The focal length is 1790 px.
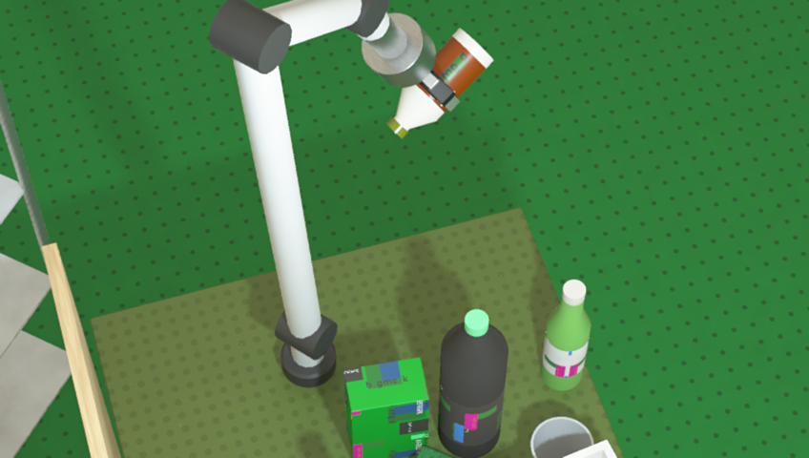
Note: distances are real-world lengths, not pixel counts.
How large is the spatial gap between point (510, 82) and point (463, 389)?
1.496m

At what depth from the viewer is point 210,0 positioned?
383.9 centimetres

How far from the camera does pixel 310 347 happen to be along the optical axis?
8.049 feet

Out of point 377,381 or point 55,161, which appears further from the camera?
point 55,161

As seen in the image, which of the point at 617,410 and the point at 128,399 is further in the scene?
the point at 617,410

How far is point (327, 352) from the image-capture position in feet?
8.336

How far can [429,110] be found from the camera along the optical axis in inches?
95.68

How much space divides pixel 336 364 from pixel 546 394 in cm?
30.3

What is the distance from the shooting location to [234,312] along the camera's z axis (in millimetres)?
2616

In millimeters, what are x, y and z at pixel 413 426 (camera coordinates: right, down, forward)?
(12, 267, 2416)

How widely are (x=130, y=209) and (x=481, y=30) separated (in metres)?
0.842

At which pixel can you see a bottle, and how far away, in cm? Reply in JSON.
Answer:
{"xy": [471, 386], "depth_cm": 231.1}

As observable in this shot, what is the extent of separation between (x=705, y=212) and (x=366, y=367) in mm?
1351

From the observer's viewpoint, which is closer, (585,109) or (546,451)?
(546,451)

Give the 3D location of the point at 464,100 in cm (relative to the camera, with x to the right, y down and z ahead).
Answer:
(12.3, -26.5, 369.5)

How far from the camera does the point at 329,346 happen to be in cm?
250.3

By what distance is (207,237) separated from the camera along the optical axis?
11.523ft

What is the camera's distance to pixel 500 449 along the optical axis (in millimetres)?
2497
